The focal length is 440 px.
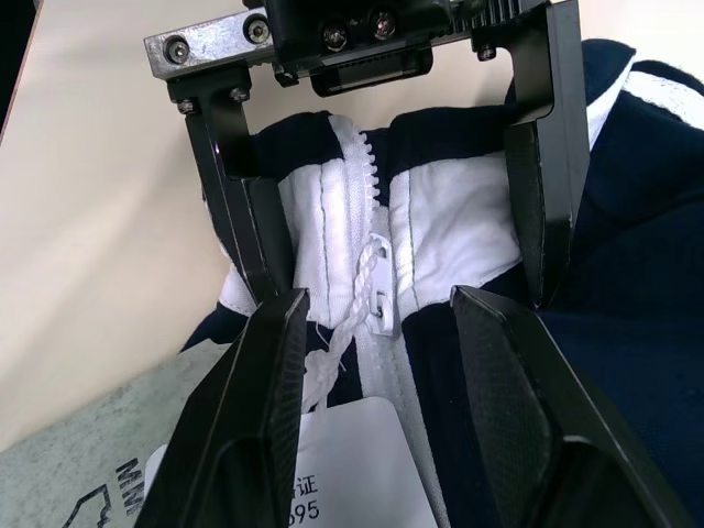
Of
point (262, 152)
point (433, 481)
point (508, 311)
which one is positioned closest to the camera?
point (508, 311)

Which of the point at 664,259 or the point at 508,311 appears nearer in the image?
the point at 508,311

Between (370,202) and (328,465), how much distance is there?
75 millimetres

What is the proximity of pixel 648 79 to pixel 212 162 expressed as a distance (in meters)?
0.131

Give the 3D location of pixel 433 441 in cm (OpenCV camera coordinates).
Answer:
(2.0, 4.1, 10.0)

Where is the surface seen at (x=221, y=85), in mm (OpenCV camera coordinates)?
(-32, -46, 110)

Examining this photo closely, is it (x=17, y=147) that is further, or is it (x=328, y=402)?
(x=17, y=147)

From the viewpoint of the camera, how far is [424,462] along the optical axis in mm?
104

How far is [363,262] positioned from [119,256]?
97 millimetres

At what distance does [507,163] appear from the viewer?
11.9 centimetres

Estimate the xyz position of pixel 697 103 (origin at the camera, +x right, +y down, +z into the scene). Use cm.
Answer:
(10.2, -4.6, 12.4)

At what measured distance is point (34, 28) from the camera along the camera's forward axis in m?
0.218

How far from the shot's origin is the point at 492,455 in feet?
0.240

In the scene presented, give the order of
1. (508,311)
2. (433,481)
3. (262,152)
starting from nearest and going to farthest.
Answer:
(508,311), (433,481), (262,152)

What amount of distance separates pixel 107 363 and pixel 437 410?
0.110 m

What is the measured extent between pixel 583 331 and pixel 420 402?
4.0 cm

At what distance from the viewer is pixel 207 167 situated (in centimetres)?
11.4

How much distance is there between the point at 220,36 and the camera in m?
0.100

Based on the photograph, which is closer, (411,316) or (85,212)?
(411,316)

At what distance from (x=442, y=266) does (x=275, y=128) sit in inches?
2.75

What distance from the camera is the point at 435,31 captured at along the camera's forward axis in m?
0.093

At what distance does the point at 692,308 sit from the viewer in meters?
0.089

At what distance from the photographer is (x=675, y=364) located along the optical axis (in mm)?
78
